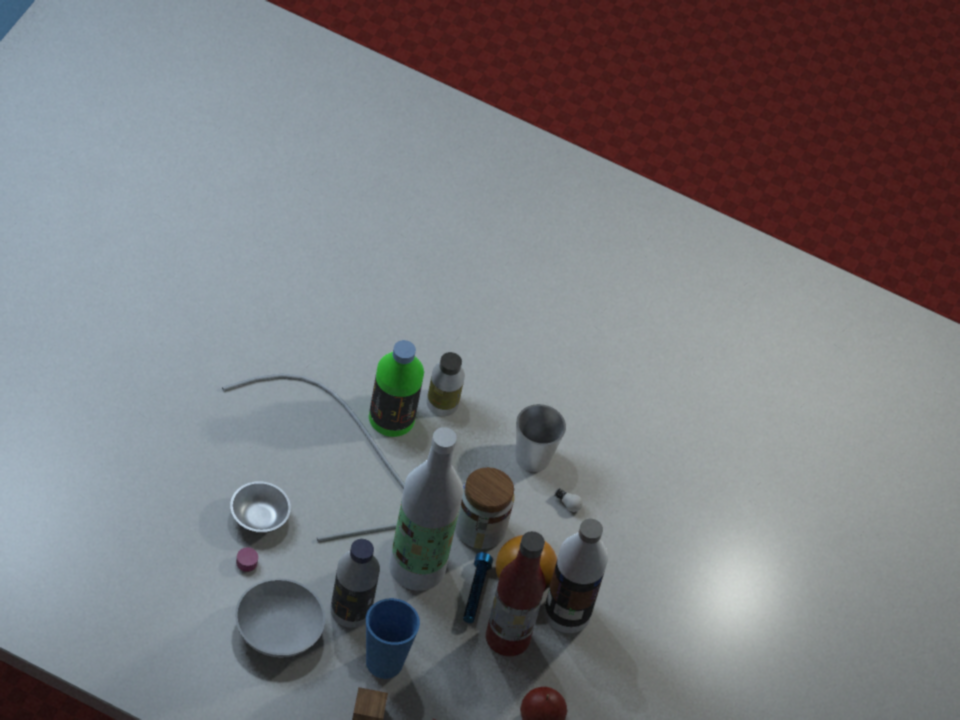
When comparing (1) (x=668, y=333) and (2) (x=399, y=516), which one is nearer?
(2) (x=399, y=516)

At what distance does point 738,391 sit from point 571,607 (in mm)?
493

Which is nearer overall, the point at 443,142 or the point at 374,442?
the point at 374,442

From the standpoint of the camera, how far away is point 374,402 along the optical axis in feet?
14.258

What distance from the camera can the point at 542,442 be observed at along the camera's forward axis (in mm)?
4392

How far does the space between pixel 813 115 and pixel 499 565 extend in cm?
208.5

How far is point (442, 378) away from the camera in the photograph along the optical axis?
4.353 m

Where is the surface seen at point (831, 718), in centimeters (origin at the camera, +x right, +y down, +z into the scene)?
(46.1, 47.1, 420.3)

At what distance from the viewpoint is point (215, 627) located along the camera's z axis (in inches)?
163.90

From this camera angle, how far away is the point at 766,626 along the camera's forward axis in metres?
4.276

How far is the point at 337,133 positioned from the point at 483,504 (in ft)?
2.429

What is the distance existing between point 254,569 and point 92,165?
71.6cm

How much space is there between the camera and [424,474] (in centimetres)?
407.0

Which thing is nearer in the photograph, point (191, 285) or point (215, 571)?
point (215, 571)

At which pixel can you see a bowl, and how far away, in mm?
(260, 507), 4278 mm

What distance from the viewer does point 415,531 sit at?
4.131 m

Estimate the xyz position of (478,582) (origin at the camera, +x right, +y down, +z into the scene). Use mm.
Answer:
(-2, 294, 4235)

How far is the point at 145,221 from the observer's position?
454.6 centimetres
